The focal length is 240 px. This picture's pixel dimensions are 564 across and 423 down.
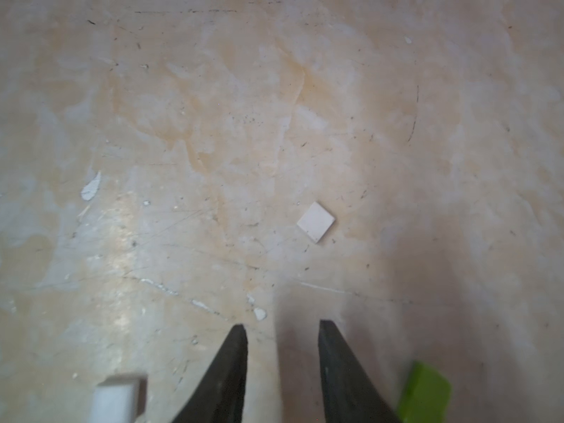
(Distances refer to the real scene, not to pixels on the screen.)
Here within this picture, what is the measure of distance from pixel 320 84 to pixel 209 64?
0.081 meters

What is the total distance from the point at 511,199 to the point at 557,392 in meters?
0.110

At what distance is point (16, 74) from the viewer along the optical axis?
0.150 meters

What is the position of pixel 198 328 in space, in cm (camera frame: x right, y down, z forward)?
(-4.5, 5.8, 12.7)

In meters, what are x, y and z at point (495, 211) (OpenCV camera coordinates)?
(0.147, 0.000, 0.164)

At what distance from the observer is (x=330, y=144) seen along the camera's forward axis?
16.2 cm

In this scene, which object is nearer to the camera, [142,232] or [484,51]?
[142,232]

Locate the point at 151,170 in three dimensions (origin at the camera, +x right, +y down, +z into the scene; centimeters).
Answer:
(-8.0, -2.3, 14.4)

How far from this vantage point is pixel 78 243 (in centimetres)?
13.0

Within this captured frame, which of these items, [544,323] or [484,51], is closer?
[544,323]

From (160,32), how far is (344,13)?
5.71 inches

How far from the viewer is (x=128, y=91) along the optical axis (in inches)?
6.10

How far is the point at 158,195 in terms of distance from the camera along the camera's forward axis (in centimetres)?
14.1

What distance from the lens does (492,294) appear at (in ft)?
0.491

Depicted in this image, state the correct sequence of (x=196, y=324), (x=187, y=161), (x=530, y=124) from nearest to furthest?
(x=196, y=324)
(x=187, y=161)
(x=530, y=124)

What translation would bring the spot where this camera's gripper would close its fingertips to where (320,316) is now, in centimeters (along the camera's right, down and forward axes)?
(2.2, 0.6, 4.0)

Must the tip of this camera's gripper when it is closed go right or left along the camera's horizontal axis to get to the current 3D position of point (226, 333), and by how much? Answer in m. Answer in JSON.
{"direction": "left", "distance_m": 0.030}

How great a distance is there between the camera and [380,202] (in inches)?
6.16

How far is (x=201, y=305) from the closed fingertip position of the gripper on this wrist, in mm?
56

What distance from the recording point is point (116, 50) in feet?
0.530

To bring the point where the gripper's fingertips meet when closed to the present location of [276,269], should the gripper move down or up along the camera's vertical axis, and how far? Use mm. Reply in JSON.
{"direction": "up", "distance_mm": 18}

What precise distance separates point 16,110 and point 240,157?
140 millimetres

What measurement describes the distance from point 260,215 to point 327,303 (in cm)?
6.2

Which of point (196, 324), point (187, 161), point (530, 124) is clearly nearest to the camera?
point (196, 324)

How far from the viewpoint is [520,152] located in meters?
0.179

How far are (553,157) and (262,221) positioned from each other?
22.7 centimetres
